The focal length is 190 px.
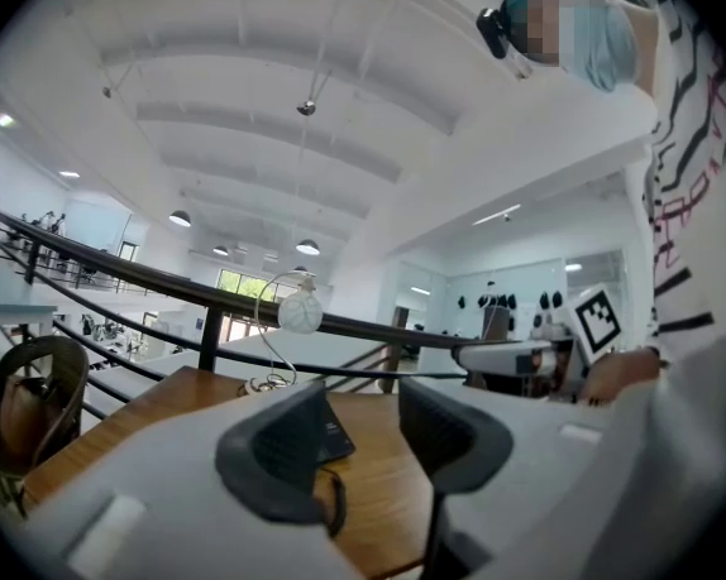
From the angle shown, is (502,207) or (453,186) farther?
(453,186)

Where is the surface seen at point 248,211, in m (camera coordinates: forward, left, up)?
(4.646, 3.201, 2.214)

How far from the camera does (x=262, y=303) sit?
675 mm

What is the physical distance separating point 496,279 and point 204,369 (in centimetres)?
415.0

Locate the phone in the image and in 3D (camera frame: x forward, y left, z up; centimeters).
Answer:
(333,440), at (34.5, 6.0, -32.2)

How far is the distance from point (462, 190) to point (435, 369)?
3713mm

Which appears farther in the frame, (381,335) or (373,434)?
(381,335)

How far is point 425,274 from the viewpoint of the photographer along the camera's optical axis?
439.6 cm

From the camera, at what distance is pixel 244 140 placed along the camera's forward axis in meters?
2.676

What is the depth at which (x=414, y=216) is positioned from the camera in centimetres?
272.0

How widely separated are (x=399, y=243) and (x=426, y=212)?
695 millimetres

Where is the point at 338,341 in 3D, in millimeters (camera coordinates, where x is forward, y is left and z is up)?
(2429, 317, -677)

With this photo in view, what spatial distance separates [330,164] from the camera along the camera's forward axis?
327.4 centimetres

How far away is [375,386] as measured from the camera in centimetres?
248.5

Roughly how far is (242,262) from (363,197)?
467.4 centimetres

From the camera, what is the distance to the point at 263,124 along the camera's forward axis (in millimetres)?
2427

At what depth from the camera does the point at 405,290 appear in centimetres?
417.4

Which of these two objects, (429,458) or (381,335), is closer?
(429,458)
